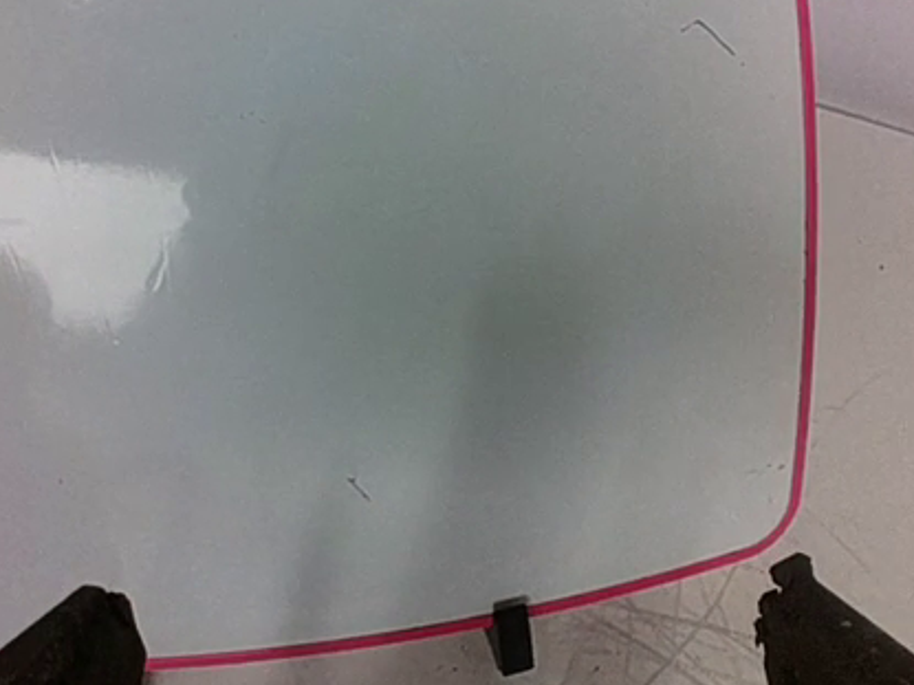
1. Test item: indicate whether the whiteboard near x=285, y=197 is located left or right of the gripper.
Left
2. Range to the whiteboard? No need to be exact.
Roughly 0.23 m
